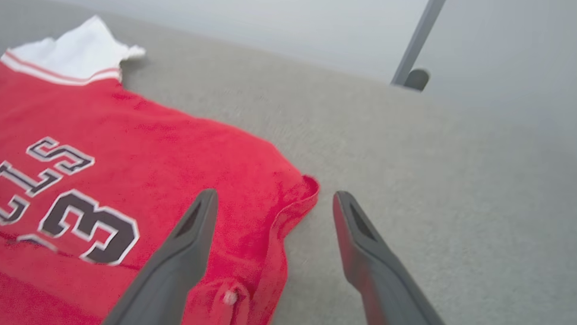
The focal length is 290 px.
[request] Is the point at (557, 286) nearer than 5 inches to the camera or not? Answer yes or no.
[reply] No.
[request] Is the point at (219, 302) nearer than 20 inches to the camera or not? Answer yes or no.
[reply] Yes.
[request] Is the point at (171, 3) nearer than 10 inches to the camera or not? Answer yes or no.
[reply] No.
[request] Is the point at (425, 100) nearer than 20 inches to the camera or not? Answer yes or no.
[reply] Yes.
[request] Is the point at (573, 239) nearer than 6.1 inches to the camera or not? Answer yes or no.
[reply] No.
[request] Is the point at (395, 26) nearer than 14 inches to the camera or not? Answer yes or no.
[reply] No.
